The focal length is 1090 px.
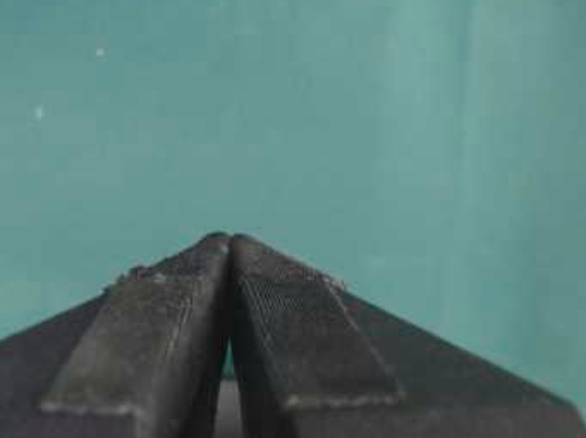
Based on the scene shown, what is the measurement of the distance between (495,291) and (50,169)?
0.177 m

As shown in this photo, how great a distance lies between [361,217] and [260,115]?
0.180 ft

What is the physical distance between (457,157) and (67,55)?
0.494 feet

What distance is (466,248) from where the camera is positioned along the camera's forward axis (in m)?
0.425

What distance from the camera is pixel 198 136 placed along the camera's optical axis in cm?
40.9

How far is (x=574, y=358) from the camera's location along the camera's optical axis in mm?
437

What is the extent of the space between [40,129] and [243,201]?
0.081 m

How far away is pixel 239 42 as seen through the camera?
40.2 cm

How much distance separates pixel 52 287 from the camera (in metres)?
0.417

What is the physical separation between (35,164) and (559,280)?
0.206 meters

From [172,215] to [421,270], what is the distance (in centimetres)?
9.8

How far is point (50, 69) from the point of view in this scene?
1.313 feet

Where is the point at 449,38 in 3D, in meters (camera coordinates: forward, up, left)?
(0.407, 0.066, -0.057)

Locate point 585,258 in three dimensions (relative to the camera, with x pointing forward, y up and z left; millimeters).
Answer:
(428, -15, -112)

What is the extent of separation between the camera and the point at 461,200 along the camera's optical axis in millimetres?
420

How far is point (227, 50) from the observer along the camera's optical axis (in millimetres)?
403

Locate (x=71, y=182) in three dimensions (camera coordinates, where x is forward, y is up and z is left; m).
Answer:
(0.409, 0.014, 0.084)

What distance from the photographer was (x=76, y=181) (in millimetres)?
409
